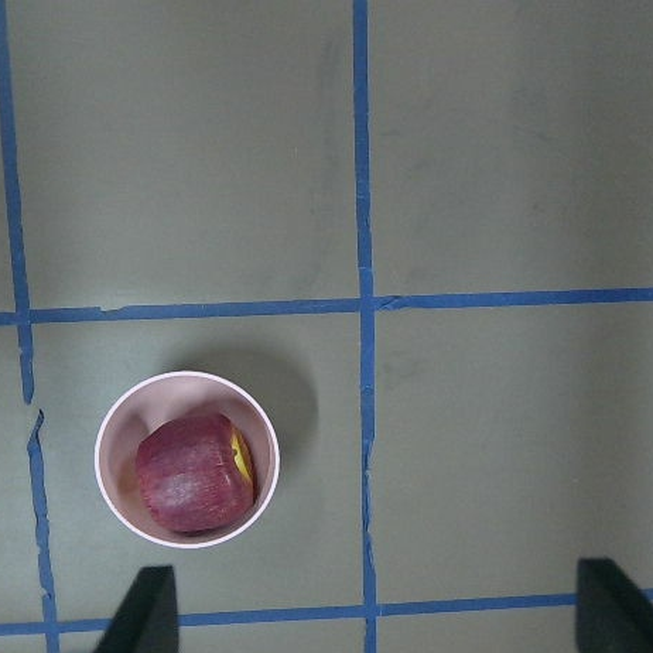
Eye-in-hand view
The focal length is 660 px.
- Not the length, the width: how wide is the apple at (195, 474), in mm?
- Roughly 76 mm.
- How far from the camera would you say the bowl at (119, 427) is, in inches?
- Roughly 17.2 in.
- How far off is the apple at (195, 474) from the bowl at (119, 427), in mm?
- Roughly 62 mm.
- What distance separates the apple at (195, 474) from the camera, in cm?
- Roughly 42.0 cm.
